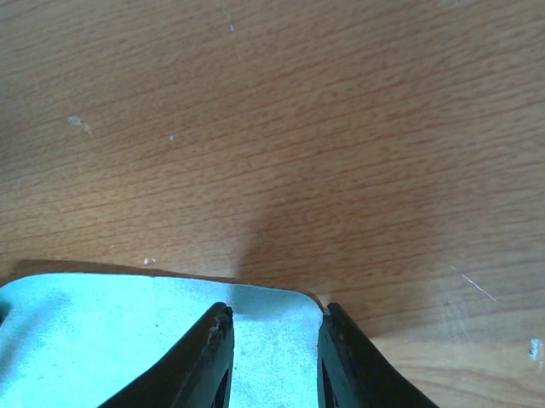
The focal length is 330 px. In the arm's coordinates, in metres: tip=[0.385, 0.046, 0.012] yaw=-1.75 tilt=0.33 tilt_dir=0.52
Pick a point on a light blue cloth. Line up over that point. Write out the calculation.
Light blue cloth: pixel (82, 333)
Going straight down, the gripper lands at: (279, 309)
Gap right in the picture ≈ -0.071 m
Gap up in the picture ≈ -0.017 m
Picture right, in the arm's axes = (cos(yaw), sin(yaw)) = (cos(-1.75), sin(-1.75)) = (-0.178, -0.984)
Picture up, in the arm's axes = (-sin(yaw), cos(yaw)) = (0.984, -0.178)
Move = gap right · picture right + gap up · picture up = -0.071 · (-0.178, -0.984) + (-0.017) · (0.984, -0.178) = (-0.004, 0.073) m
Target = tip + move = (0.385, 0.046) + (-0.004, 0.073) = (0.381, 0.119) m
Distance to move = √((-0.004)² + 0.073²) = 0.073 m
Already lined up (within 0.02 m)? 0.073 ≥ 0.02, so no
